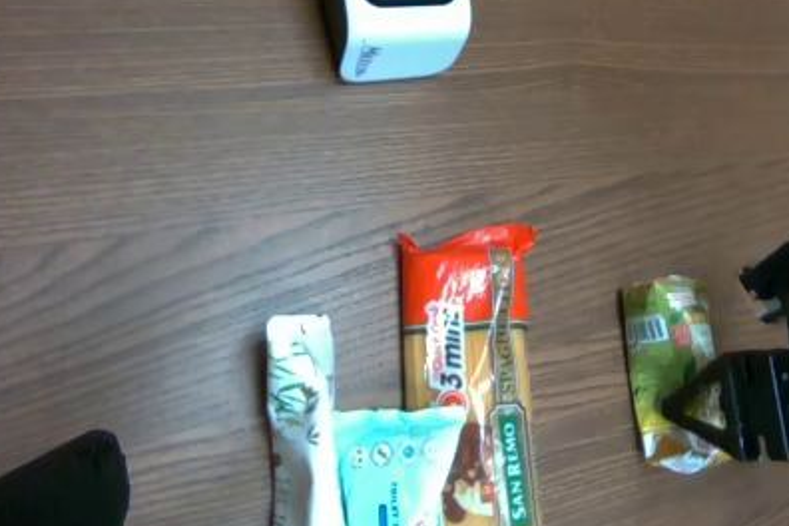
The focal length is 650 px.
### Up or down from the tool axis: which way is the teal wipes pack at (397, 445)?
down

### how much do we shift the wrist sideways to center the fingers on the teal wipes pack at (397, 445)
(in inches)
1.3 left

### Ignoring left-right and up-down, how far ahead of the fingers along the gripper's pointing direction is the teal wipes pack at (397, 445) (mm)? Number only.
214

